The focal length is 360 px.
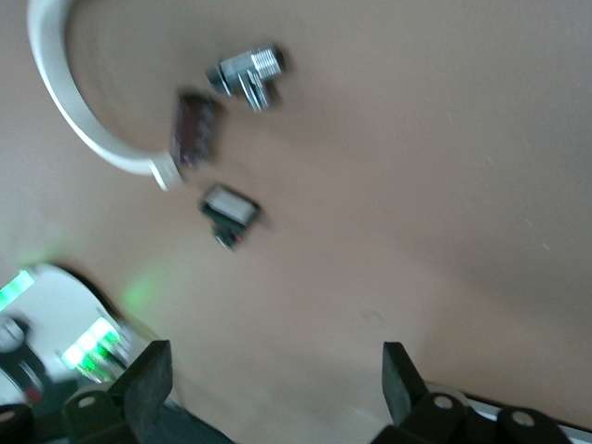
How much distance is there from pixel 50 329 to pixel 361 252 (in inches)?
18.20

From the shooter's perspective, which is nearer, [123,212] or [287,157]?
[287,157]

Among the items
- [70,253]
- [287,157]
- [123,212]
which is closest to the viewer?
[287,157]

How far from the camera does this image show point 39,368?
49.2 cm

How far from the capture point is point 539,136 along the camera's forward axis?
0.768 feet

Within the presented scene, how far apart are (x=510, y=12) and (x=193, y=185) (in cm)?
29.3

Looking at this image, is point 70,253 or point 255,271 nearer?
point 255,271

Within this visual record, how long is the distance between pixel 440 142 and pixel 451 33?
7.1 centimetres

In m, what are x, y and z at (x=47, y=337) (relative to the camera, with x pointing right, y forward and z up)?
(-0.349, 0.506, -0.163)

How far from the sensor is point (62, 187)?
1.476 ft

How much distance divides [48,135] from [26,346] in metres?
0.291

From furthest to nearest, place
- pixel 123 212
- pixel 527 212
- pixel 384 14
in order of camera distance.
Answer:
pixel 123 212 → pixel 527 212 → pixel 384 14

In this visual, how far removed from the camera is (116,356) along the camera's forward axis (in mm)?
629

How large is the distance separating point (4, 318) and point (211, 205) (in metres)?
0.400

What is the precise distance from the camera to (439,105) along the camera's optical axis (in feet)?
0.806

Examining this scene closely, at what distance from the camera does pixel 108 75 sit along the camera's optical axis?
332 millimetres

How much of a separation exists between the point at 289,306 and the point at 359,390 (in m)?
0.156

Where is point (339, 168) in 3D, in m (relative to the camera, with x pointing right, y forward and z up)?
(0.036, 0.299, 0.045)

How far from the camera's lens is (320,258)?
0.362m

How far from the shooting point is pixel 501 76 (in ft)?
0.735

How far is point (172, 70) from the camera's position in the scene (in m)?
0.305

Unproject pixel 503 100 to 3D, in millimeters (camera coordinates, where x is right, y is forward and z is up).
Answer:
(134, 231, 79)
